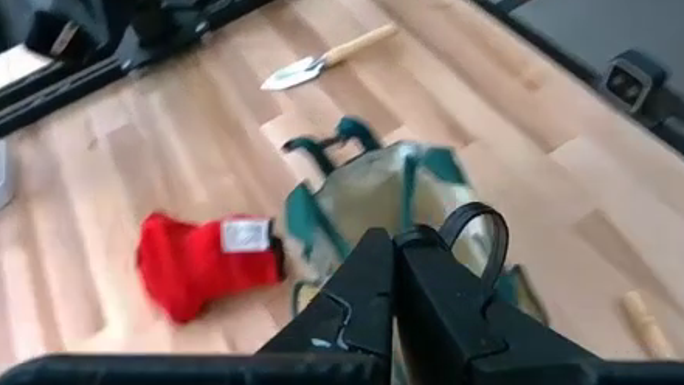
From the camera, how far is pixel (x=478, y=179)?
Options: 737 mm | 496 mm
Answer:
496 mm
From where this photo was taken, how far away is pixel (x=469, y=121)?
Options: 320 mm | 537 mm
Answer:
537 mm
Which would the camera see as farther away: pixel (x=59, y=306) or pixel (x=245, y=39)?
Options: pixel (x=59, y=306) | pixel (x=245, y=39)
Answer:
pixel (x=245, y=39)
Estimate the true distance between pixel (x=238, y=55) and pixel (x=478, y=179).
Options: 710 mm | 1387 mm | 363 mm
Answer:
363 mm
